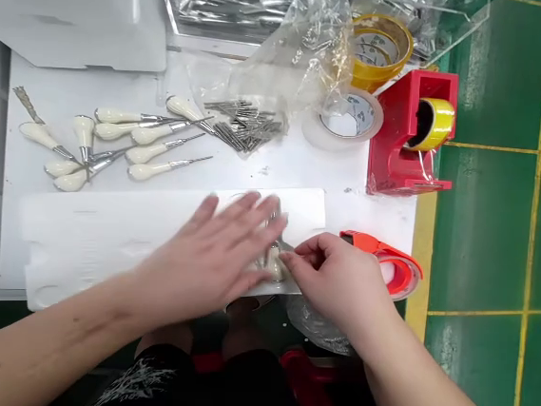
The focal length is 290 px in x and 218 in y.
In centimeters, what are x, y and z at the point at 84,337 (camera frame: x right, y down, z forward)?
(-13.3, 12.8, 20.7)

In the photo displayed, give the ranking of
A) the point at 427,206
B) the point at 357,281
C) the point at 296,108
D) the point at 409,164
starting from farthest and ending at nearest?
the point at 427,206
the point at 409,164
the point at 296,108
the point at 357,281

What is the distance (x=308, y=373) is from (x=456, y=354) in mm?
666

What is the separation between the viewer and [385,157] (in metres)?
0.429

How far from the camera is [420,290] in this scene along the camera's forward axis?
1.593ft

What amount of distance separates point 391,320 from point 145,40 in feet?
1.516

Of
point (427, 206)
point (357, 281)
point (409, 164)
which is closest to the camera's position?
point (357, 281)

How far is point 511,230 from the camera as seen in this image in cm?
52.8

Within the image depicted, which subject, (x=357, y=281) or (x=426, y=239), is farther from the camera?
(x=426, y=239)

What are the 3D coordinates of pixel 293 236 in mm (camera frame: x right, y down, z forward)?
(28, 54, 349)

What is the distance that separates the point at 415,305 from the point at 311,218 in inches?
12.53

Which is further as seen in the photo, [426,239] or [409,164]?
[426,239]

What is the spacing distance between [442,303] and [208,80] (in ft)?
2.016

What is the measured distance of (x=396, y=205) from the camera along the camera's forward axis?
1.566 ft

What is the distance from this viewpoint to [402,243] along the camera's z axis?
48.3 centimetres

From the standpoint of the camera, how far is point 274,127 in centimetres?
44.8

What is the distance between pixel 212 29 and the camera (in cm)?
43.8

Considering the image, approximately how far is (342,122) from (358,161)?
0.274 feet

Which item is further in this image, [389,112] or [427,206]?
[427,206]

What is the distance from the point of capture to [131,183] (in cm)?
43.7

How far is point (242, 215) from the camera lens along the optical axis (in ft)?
0.923

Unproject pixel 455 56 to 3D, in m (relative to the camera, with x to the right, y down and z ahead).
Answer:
(0.317, -0.330, 0.516)

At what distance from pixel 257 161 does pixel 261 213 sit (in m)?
0.195
